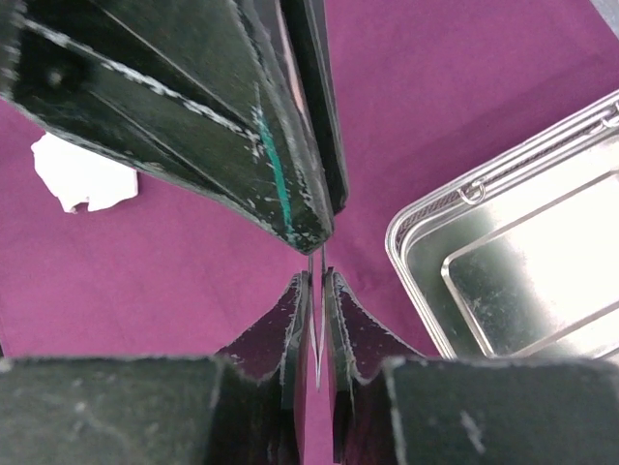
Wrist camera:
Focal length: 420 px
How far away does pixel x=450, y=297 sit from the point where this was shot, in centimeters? 32.9 centimeters
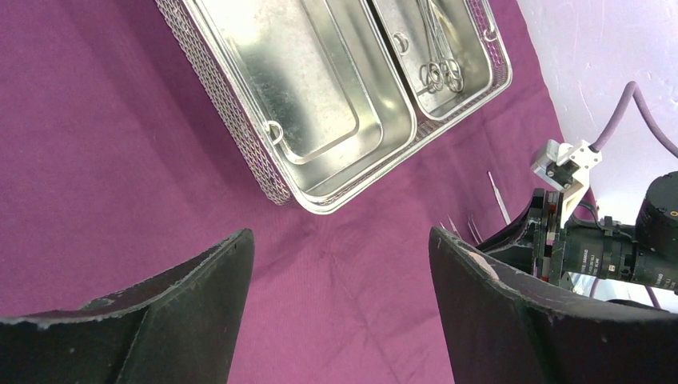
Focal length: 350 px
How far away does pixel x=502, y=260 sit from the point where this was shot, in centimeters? 39.1 centimeters
